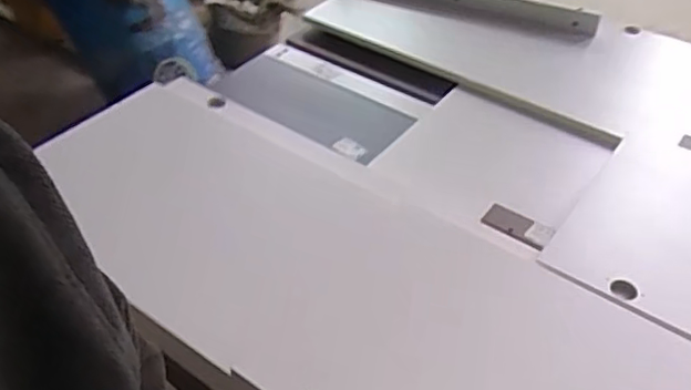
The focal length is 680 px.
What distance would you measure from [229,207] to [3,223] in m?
0.926

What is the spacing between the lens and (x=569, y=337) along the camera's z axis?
93.8 cm

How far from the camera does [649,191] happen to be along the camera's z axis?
1.142 m

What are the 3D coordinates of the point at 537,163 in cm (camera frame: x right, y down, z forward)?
(37.7, -6.2, 134.5)

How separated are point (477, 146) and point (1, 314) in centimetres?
123.1

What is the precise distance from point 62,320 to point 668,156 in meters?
1.160

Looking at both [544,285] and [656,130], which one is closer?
[544,285]

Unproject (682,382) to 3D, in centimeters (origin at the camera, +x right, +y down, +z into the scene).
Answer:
(43.0, 23.9, 87.3)

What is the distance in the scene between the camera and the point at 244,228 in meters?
1.127

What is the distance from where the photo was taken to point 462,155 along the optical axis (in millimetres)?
1409

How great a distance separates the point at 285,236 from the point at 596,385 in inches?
20.22

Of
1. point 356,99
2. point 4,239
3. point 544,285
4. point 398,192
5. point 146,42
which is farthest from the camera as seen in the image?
point 146,42

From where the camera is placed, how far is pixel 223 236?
3.671 feet

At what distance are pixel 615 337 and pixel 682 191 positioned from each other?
35.7 cm

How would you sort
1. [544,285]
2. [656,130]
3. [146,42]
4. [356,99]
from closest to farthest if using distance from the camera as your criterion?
[544,285] → [656,130] → [356,99] → [146,42]

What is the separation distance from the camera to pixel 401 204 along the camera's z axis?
3.540ft

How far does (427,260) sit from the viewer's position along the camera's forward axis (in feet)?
3.351

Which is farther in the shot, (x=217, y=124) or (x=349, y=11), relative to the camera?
(x=349, y=11)

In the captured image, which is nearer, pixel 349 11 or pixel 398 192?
pixel 398 192

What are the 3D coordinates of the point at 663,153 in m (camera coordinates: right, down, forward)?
(0.556, -0.072, 1.195)

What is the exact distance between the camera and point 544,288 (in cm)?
95.8

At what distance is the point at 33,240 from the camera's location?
0.794 ft

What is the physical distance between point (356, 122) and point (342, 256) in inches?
14.99
